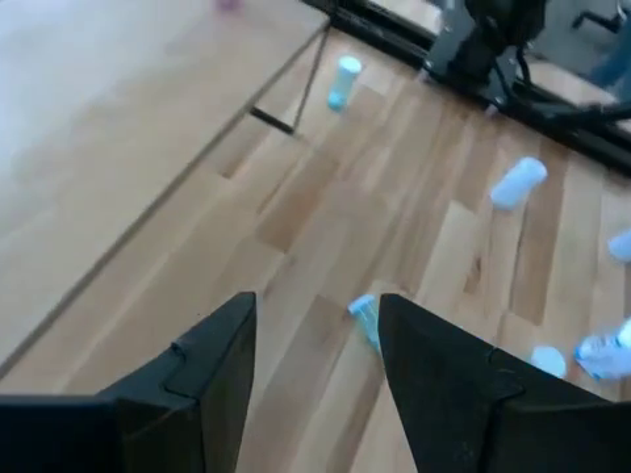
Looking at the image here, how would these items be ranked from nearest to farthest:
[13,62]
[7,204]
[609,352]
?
[7,204] → [13,62] → [609,352]

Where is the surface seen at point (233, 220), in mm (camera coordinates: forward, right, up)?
(423, -83, 16)

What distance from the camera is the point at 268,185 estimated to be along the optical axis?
0.456 metres

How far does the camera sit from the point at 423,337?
0.267 feet

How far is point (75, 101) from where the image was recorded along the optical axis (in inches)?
10.39

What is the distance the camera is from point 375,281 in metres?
0.430

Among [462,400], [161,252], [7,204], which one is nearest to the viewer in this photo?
[462,400]

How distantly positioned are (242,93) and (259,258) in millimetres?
162

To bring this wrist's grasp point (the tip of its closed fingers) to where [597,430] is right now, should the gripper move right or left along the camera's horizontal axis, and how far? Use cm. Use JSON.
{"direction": "right", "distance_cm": 2.6}

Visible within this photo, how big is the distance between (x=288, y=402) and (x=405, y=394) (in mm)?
283

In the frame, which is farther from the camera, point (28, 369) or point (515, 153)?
point (515, 153)

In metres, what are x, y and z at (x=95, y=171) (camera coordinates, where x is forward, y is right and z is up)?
(0.243, -0.130, 0.039)

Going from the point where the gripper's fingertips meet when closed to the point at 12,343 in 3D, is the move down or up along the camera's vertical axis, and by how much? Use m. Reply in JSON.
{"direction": "down", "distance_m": 0.030}

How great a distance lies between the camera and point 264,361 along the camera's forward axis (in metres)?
0.361

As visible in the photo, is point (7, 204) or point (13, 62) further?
point (13, 62)

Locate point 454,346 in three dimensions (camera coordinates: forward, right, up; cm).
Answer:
(7.7, 2.5, -2.0)

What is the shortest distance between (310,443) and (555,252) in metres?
0.364

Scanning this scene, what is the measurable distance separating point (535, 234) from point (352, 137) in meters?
0.246

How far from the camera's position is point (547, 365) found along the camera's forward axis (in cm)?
36.1

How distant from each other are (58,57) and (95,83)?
0.114 feet

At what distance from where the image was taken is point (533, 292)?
475mm

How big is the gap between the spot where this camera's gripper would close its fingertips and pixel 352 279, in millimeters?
318

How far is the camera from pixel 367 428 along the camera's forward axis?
35.6 cm

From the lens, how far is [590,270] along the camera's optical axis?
0.514m

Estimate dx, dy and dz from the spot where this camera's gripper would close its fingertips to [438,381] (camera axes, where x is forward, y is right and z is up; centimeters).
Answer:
(-3.4, 1.9, -0.5)

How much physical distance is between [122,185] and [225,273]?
16.5cm

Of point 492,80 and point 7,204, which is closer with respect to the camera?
point 7,204
